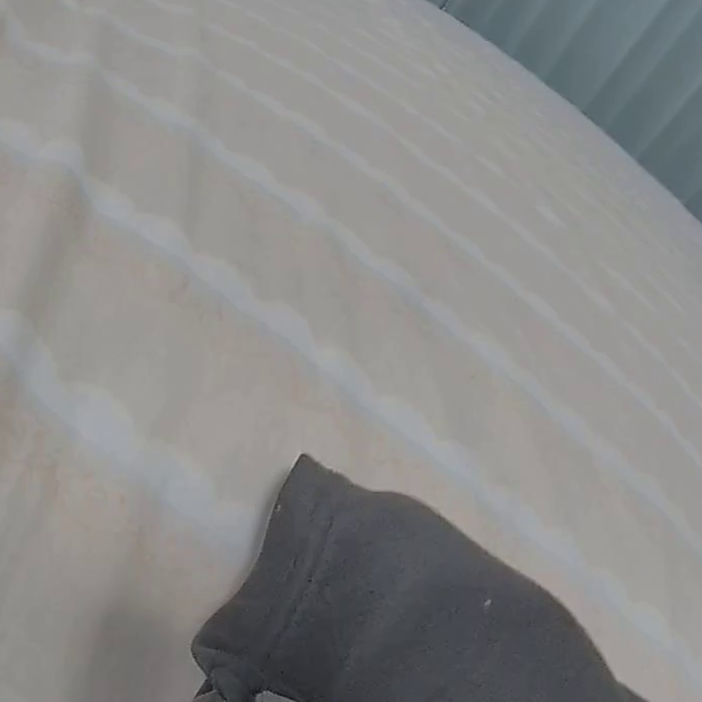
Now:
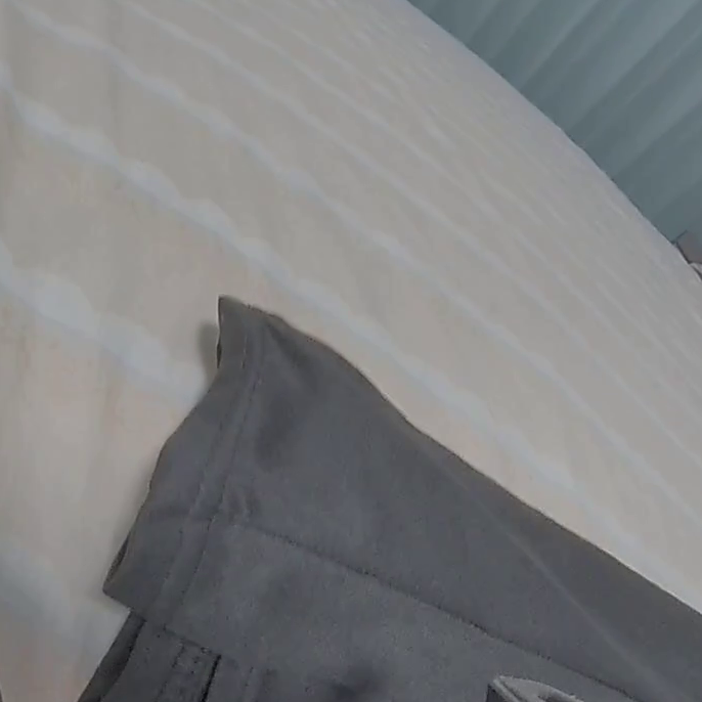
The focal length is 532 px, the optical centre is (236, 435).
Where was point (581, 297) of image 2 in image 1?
[698, 401]
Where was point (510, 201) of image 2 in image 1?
[625, 289]
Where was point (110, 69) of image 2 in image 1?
[195, 147]
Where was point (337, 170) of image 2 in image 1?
[435, 261]
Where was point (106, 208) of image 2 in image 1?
[169, 311]
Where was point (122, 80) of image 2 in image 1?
[206, 160]
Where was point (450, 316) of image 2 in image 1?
[549, 435]
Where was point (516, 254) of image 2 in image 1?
[629, 354]
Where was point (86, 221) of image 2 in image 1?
[144, 327]
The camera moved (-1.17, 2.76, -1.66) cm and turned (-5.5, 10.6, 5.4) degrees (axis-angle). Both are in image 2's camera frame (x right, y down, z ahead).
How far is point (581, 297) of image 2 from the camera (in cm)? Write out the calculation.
In image 1: (698, 401)
Lens distortion: too large to triangulate
Estimated depth ≈ 39.4 cm
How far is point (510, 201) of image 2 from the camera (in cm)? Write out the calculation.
In image 1: (625, 289)
Lens distortion: too large to triangulate
Estimated depth ≈ 42.1 cm
